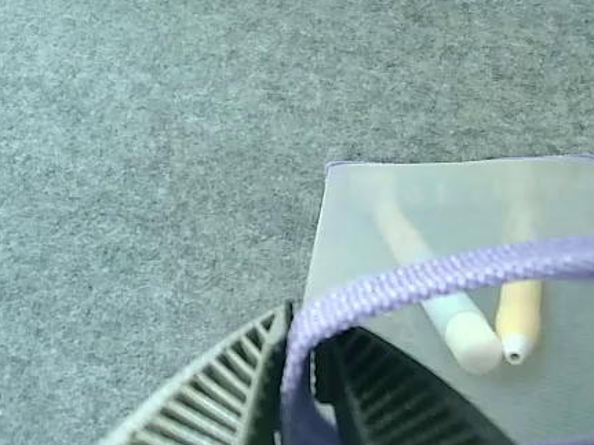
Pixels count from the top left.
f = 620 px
Q: Say the depth of the point at (137, 314).
A: around 30.1 cm
Q: Estimate, in the real 3D scene, the distance from the point at (408, 294) to the yellow pen located at (523, 312).
A: around 15.6 cm
Q: distance from the point at (324, 37) to the point at (241, 83)?
A: around 5.4 cm
